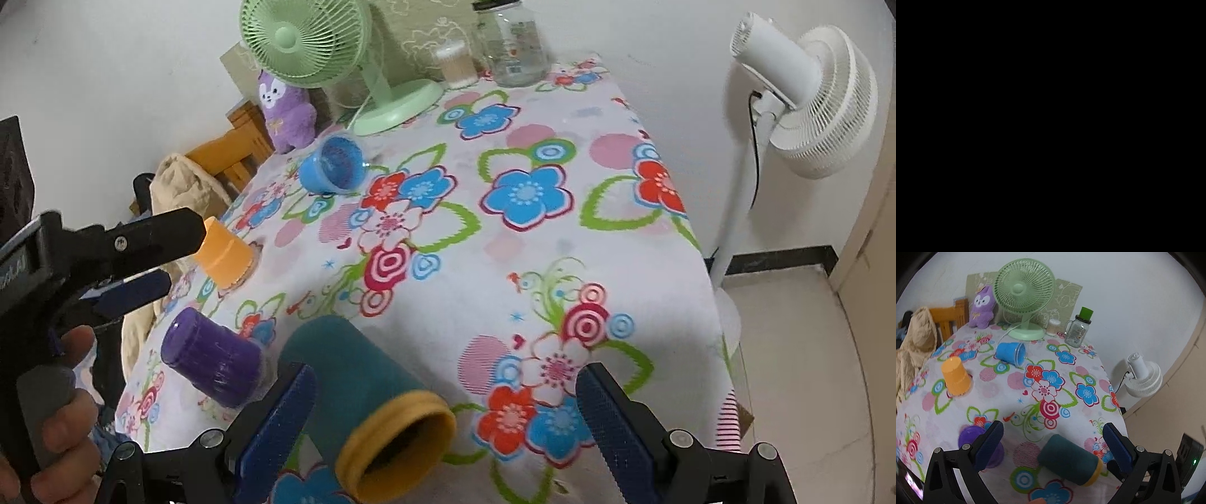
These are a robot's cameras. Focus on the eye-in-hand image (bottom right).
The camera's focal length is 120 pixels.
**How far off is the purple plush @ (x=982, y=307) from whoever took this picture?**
It's about 37.9 cm away.

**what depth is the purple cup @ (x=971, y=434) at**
It's about 12.7 cm away.

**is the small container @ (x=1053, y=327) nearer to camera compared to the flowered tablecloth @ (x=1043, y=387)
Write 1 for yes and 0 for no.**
0

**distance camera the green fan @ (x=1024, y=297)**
Somewhere near 29.1 cm.

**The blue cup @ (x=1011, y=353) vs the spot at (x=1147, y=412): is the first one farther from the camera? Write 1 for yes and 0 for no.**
0

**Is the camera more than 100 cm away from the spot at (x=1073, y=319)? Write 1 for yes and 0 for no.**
0

